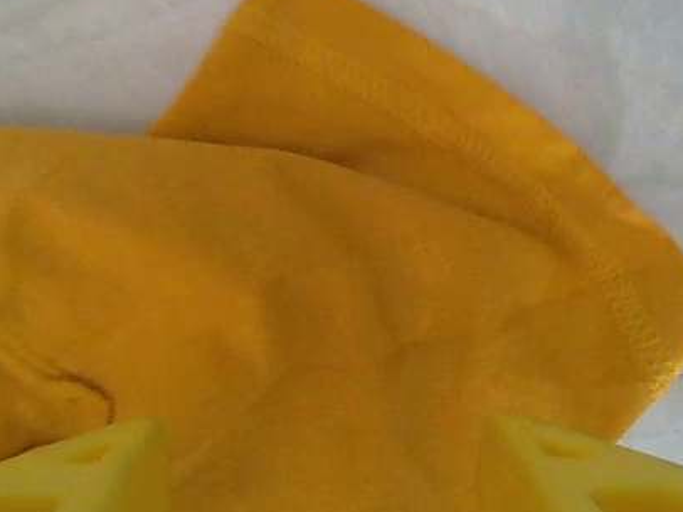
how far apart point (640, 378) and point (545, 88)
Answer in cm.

7.8

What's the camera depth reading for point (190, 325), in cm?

15.9

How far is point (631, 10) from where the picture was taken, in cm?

16.3

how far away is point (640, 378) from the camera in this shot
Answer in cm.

17.4

